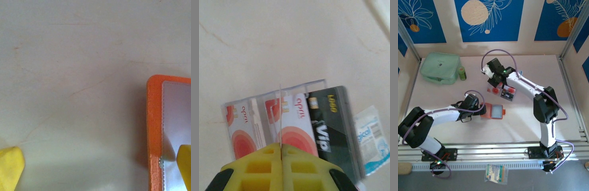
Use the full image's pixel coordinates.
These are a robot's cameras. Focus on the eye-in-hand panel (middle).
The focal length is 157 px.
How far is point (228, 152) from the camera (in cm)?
21.0
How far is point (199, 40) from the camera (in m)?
0.210
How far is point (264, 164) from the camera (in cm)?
7.2
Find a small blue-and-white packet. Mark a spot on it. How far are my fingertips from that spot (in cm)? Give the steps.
Where the fingertips would meet: pixel (281, 151), depth ~ 9.4 cm
Small blue-and-white packet: pixel (373, 139), depth ~ 28.6 cm
Ahead = object depth - fingertip depth = 28.6 - 9.4 = 19.2 cm
Right of the fingertips ~ 17.3 cm
Down from the fingertips ~ 4.8 cm
Straight-line distance = sqrt(ahead**2 + right**2 + down**2) = sqrt(19.2**2 + 17.3**2 + 4.8**2) = 26.3 cm
